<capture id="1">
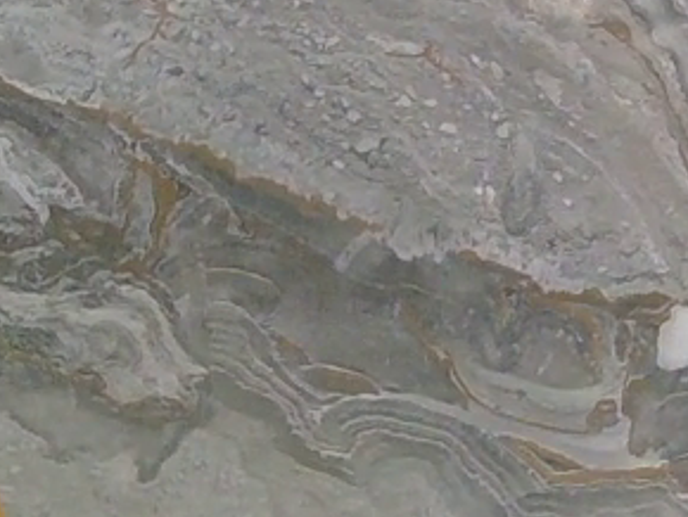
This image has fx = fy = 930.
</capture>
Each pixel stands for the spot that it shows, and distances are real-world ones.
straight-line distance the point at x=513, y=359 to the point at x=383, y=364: 3.2 cm
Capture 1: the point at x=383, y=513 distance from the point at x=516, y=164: 9.0 cm
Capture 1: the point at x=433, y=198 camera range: 22.0 cm
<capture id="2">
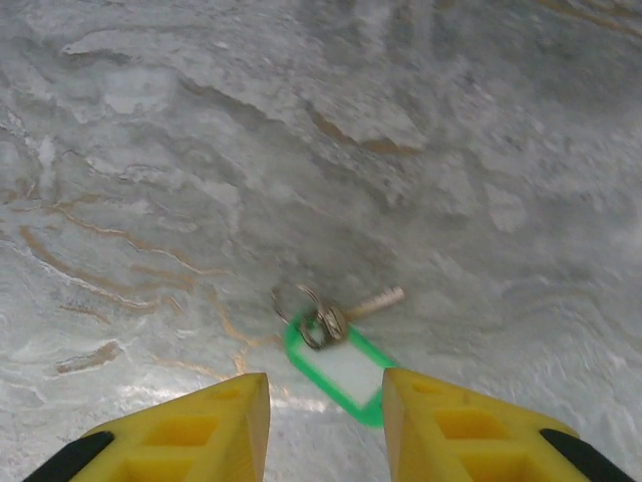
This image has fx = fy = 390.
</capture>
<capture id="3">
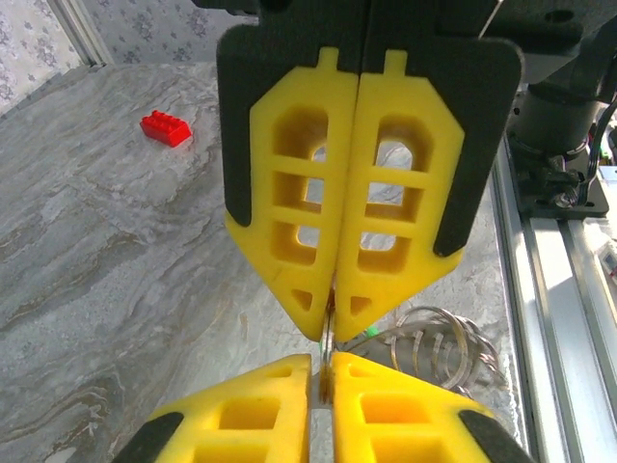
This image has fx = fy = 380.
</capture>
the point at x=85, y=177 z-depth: 46.2 cm
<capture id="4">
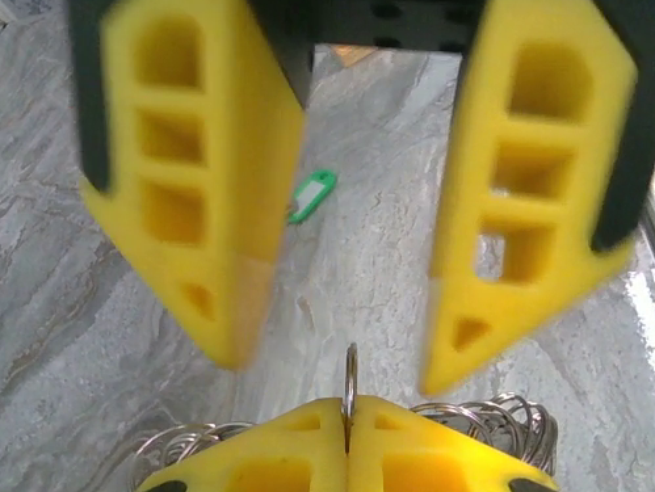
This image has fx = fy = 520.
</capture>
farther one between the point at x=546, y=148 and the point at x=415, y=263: the point at x=415, y=263
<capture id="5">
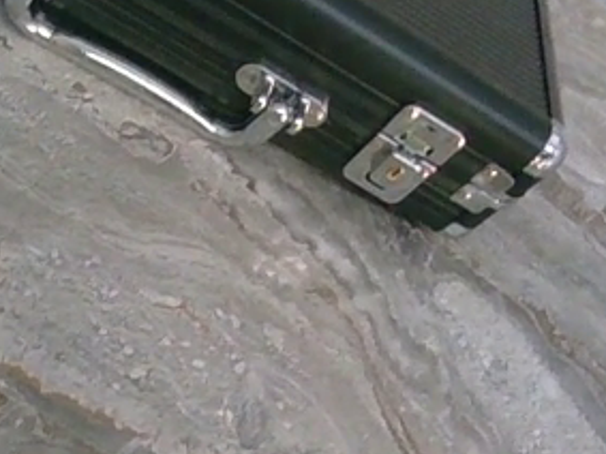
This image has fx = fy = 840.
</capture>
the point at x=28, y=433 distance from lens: 21.9 cm
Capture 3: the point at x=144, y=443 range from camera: 5.7 cm
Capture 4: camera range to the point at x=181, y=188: 7.9 cm
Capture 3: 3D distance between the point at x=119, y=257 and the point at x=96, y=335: 8.2 cm
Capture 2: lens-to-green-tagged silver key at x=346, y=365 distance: 13.0 cm
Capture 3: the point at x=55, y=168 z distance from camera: 48.4 cm
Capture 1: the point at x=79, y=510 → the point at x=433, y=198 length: 10.0 cm
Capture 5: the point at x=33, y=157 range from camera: 27.1 cm
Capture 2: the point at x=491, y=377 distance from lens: 13.0 cm
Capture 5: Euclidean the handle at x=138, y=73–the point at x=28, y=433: 14.4 cm
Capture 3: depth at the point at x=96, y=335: 30.9 cm
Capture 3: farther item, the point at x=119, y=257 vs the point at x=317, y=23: the point at x=119, y=257
